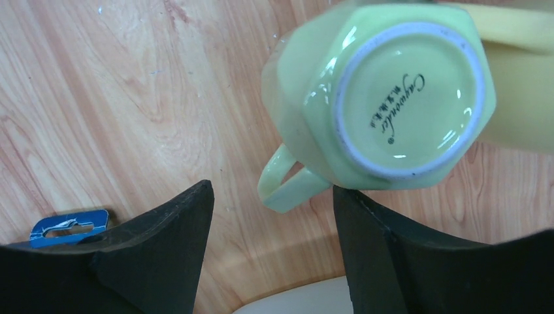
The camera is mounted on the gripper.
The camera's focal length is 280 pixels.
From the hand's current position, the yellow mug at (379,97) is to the right.
